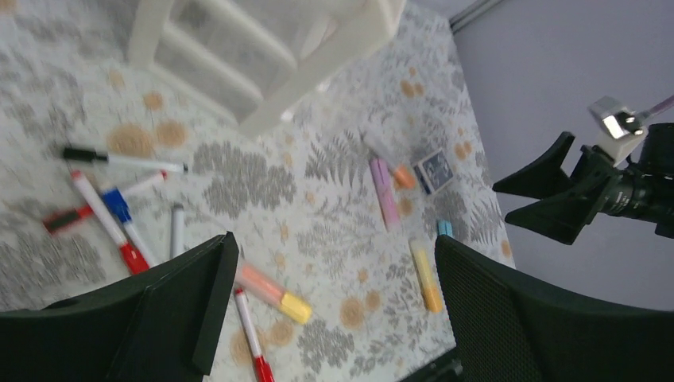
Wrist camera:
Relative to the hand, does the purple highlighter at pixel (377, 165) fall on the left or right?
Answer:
right
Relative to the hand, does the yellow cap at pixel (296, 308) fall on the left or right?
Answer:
left
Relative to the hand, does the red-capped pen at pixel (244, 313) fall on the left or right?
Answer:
left
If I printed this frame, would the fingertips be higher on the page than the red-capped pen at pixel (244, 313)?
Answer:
yes
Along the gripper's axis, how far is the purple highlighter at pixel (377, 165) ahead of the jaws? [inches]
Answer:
11.8in
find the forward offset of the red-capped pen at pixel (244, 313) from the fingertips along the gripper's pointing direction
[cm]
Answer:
5.2cm
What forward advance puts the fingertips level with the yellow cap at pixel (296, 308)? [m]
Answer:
0.068m
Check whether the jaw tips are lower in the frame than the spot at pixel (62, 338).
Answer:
no
